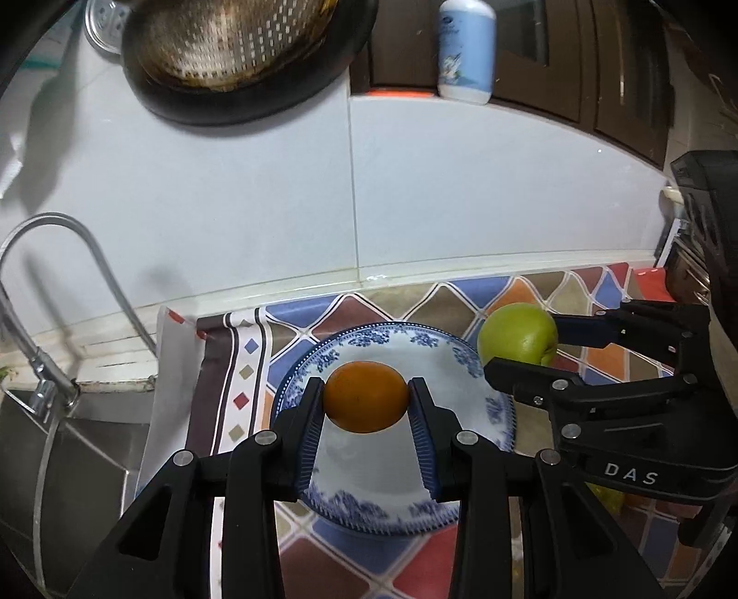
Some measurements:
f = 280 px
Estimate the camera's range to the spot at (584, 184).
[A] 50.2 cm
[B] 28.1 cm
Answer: B
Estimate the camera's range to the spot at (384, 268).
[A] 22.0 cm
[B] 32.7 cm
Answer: B
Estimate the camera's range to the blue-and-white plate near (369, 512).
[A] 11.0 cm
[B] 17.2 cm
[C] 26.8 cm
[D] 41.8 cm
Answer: B
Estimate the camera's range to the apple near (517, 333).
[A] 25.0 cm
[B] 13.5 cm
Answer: B
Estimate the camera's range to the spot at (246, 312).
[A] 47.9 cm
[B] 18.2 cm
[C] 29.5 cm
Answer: C
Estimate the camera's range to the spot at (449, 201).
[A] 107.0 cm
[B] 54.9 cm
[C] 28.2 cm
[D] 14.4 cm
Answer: C
